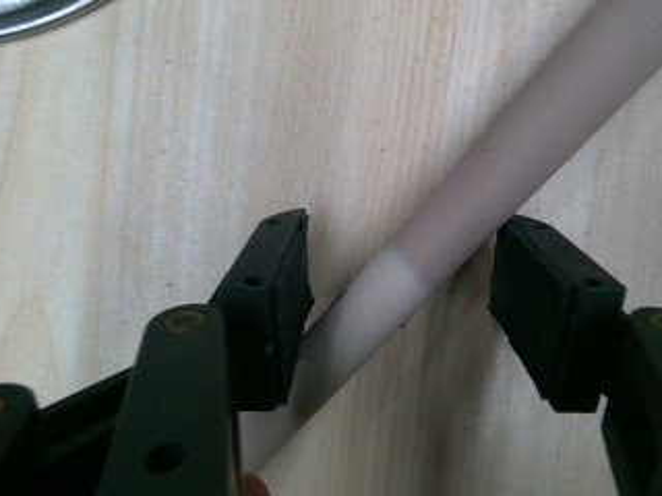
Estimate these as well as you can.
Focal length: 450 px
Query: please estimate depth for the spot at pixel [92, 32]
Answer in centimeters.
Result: 12.0 centimeters
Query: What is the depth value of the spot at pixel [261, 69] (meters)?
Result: 0.117 meters
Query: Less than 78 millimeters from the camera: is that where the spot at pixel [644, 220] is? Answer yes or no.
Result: no
